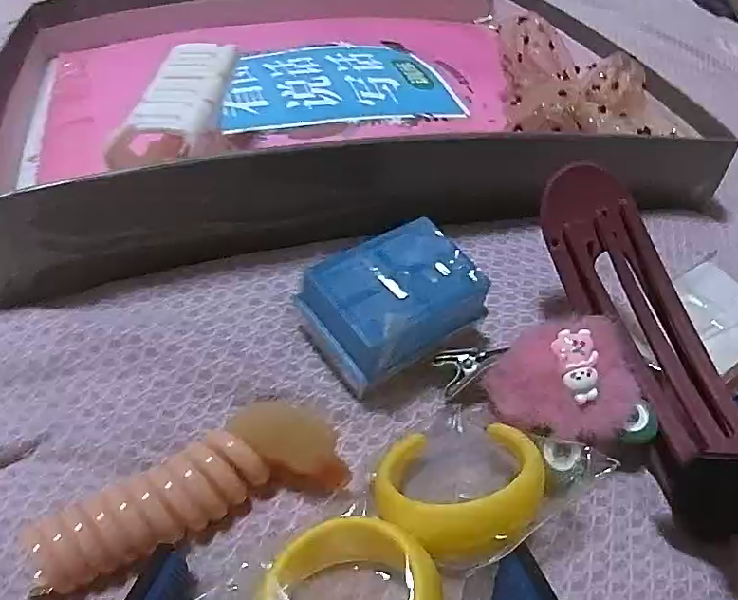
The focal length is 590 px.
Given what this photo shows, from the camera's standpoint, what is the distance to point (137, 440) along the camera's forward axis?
130mm

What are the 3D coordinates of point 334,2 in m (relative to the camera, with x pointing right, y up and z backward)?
(-0.019, 0.194, -0.343)

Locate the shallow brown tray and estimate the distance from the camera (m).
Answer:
[339, 227], 0.181 m

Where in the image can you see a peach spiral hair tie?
(158,512)

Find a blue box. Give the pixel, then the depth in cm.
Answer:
[396, 303], 14.4 cm

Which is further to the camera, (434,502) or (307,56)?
(307,56)

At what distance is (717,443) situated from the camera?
0.124m

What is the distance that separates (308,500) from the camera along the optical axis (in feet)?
0.409

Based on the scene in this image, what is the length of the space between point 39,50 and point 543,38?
264mm

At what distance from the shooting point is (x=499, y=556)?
10.8cm

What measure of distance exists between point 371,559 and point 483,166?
0.413 feet

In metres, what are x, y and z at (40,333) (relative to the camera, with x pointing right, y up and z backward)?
(-0.092, -0.006, -0.146)

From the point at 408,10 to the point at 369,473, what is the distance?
332 mm

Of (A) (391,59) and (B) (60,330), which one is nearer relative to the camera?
(B) (60,330)

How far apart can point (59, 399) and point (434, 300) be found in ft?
0.326

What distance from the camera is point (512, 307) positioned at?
175mm

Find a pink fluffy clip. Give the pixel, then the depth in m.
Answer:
(566,379), 0.128 m

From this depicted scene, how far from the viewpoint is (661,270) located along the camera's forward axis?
14.6 centimetres

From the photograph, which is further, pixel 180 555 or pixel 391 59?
pixel 391 59

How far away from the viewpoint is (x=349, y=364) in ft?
0.462

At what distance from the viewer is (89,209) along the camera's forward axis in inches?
5.67
